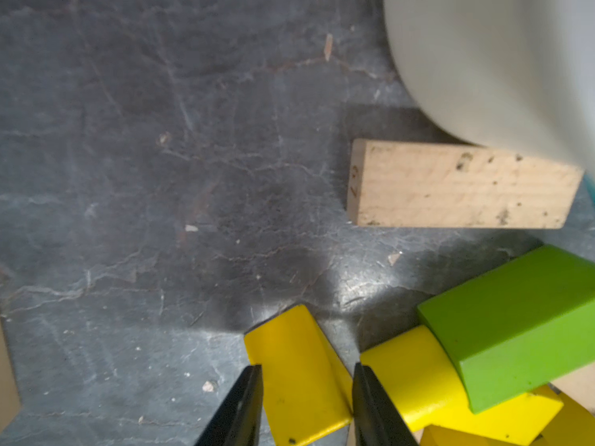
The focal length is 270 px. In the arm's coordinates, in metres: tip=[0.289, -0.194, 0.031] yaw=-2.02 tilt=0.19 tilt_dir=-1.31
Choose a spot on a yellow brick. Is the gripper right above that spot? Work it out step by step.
Yellow brick: at (291, 342)
Spot straight below the gripper: (304, 382)
Offset right in the image ≈ -0.004 m
Offset up in the image ≈ 0.010 m
Image right, in the arm's axes = (cos(yaw), sin(yaw)) = (cos(-2.02), sin(-2.02)) = (-0.434, -0.901)
Image up, in the arm's axes = (-sin(yaw), cos(yaw)) = (0.901, -0.434)
Move = offset right × image right + offset up × image up = -0.004 × (-0.434, -0.901) + 0.010 × (0.901, -0.434) = (0.011, -0.001) m
Target = tip + move = (0.289, -0.194) + (0.011, -0.001) = (0.300, -0.195) m
Distance to move = √(0.011² + (-0.001)²) = 0.011 m
Lined up (within 0.02 m)? 0.011 < 0.02, so yes
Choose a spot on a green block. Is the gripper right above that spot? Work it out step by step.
Green block: at (530, 322)
Spot straight below the gripper: (304, 382)
Offset right in the image ≈ 0.074 m
Offset up in the image ≈ 0.024 m
Image right, in the arm's axes = (cos(yaw), sin(yaw)) = (cos(-2.02), sin(-2.02)) = (-0.434, -0.901)
Image up, in the arm's axes = (-sin(yaw), cos(yaw)) = (0.901, -0.434)
Move = offset right × image right + offset up × image up = 0.074 × (-0.434, -0.901) + 0.024 × (0.901, -0.434) = (-0.010, -0.077) m
Target = tip + move = (0.289, -0.194) + (-0.010, -0.077) = (0.279, -0.271) m
Distance to move = √((-0.010)² + (-0.077)²) = 0.078 m
Lined up (within 0.02 m)? 0.078 ≥ 0.02, so no
